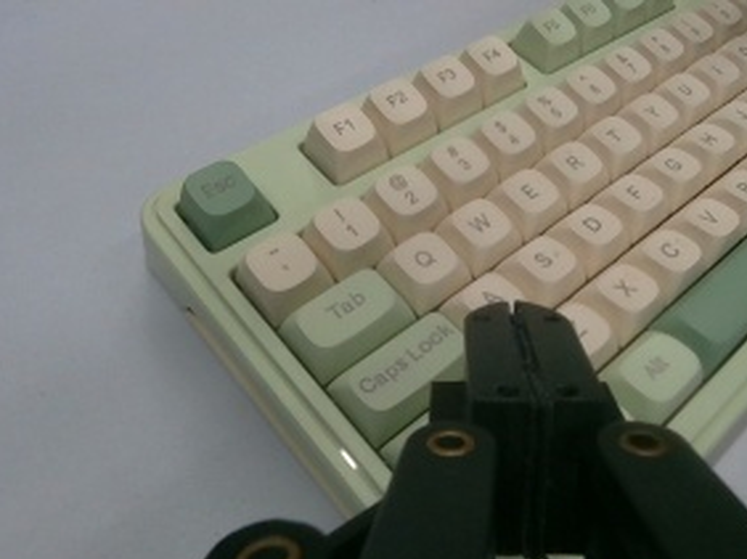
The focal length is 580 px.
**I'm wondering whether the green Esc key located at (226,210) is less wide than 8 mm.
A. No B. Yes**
A. No

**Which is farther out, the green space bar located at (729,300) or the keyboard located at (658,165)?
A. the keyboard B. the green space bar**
A. the keyboard

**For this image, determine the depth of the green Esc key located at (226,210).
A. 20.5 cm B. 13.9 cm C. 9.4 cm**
B. 13.9 cm

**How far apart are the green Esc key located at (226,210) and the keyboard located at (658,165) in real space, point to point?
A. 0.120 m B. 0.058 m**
A. 0.120 m

